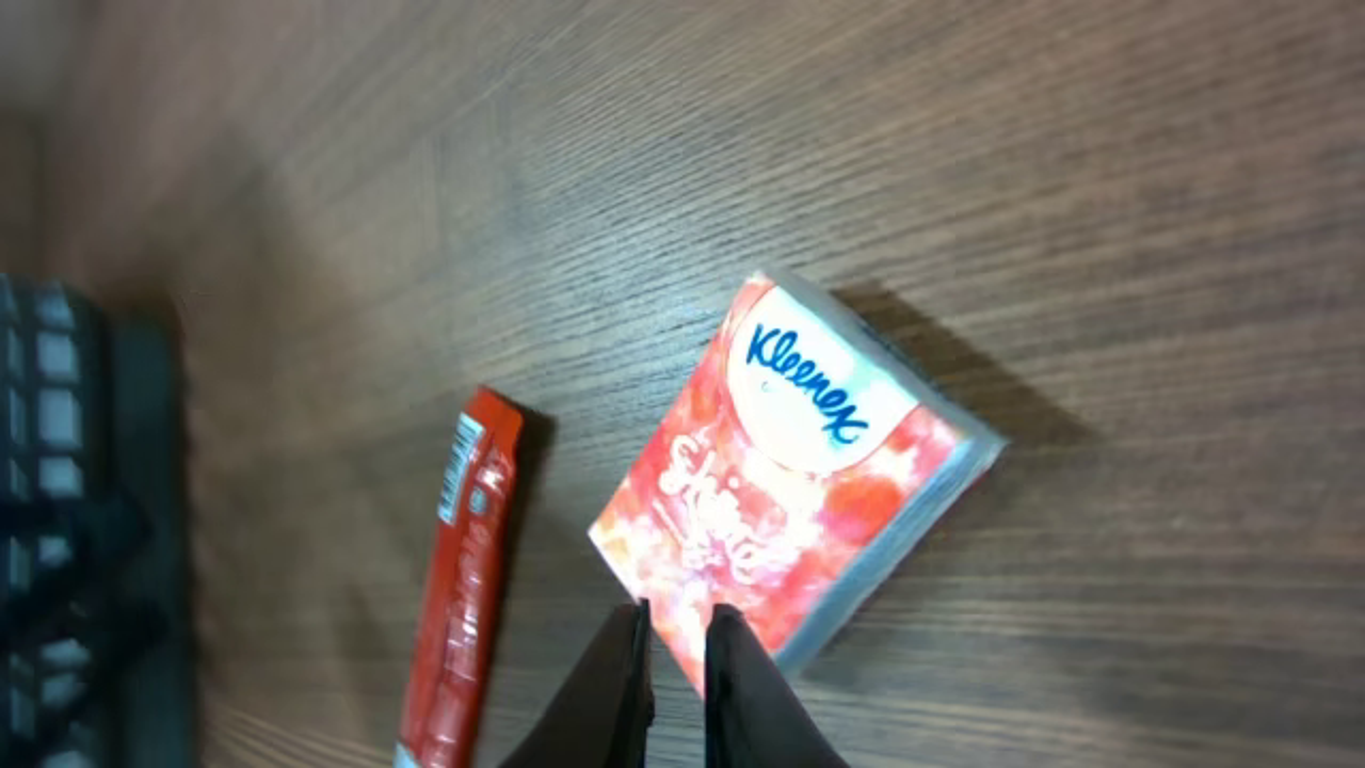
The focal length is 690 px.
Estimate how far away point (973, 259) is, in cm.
13.5
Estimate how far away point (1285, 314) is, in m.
0.107
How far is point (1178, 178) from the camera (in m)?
0.116
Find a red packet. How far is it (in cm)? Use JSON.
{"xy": [813, 455], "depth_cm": 12.2}
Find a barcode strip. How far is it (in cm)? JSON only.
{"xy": [466, 427], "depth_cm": 22.1}
